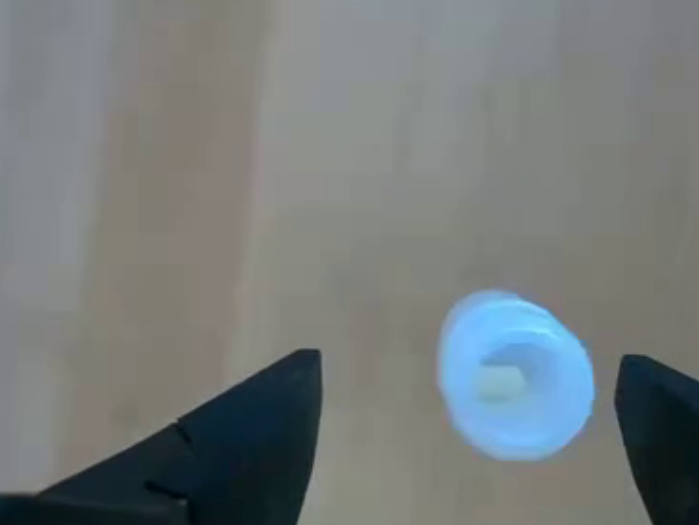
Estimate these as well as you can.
Which side of the fingers is the white bottle on, and how far over? A rough figure will do. Tell me briefly.
Answer: 1 cm right or so.
